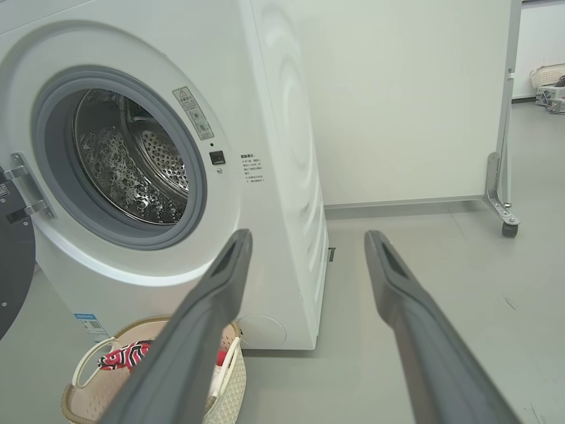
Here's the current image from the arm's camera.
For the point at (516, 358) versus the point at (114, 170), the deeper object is the point at (114, 170).
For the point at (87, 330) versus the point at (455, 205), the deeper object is the point at (455, 205).
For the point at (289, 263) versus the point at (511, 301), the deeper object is the point at (511, 301).
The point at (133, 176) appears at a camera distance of 65.1 centimetres.
